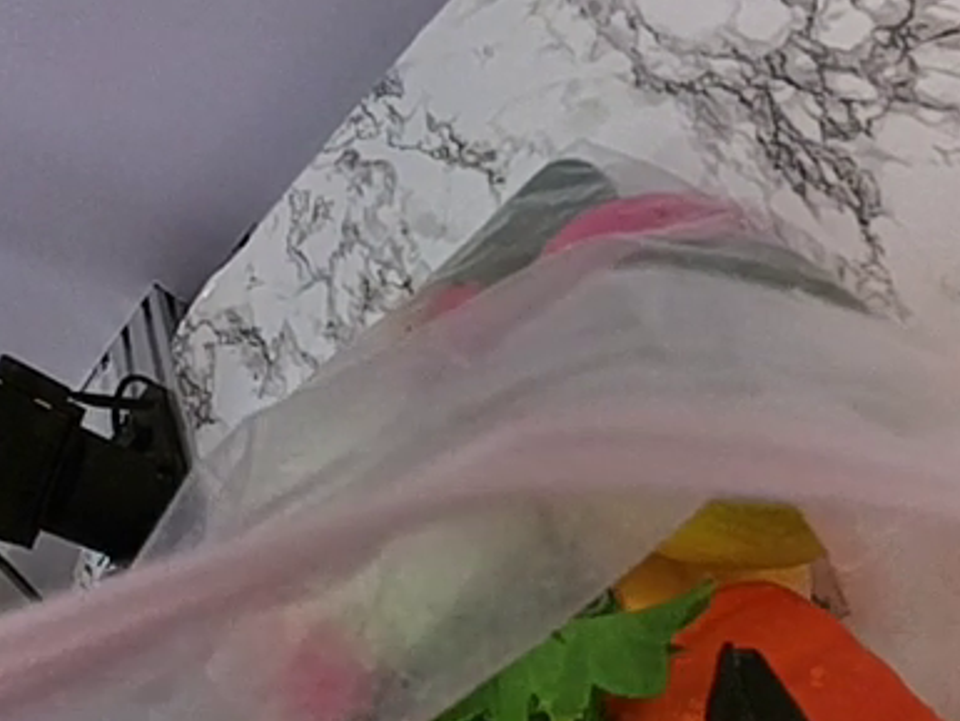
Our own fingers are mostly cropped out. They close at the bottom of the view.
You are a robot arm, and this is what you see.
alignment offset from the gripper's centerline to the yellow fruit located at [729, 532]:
0.032 metres to the right, then 0.030 metres down
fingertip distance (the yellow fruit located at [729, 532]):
0.072 metres
